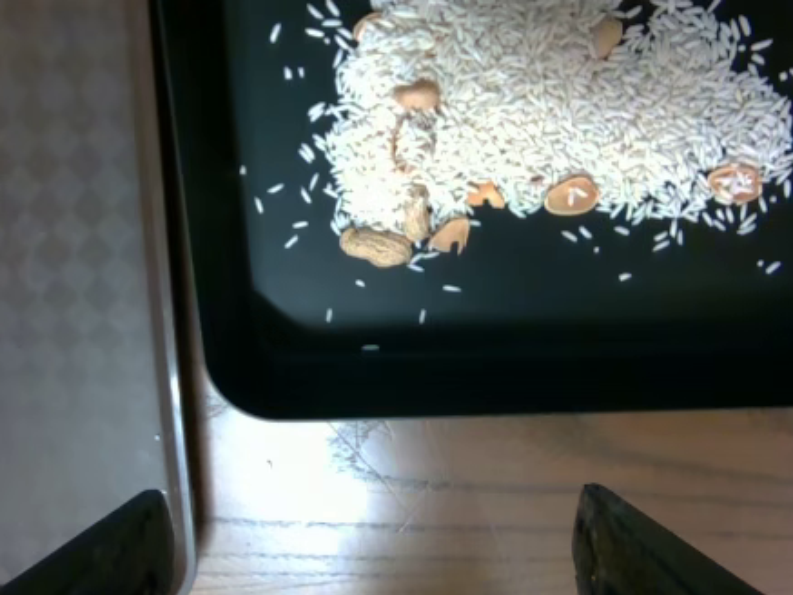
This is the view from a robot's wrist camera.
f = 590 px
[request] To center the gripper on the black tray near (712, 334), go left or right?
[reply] right
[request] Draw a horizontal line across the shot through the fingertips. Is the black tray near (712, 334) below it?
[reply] no
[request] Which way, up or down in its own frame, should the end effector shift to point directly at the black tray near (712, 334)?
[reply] down
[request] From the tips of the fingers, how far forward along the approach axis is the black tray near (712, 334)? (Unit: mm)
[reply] 142 millimeters
